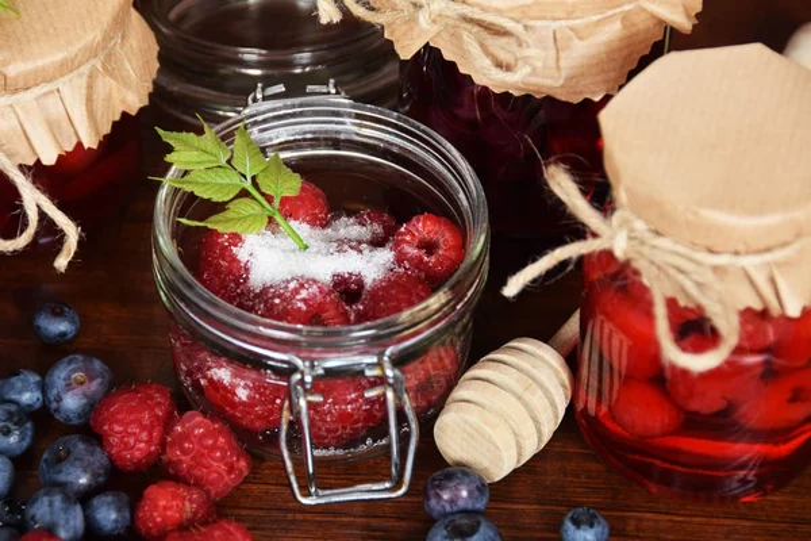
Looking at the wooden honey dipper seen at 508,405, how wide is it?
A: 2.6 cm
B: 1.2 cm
A: 2.6 cm
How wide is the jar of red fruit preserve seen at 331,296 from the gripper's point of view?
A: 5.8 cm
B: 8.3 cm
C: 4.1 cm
B: 8.3 cm
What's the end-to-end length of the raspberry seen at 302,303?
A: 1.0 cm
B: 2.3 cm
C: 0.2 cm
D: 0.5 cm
B: 2.3 cm
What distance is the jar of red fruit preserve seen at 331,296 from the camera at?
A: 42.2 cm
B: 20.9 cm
A: 42.2 cm
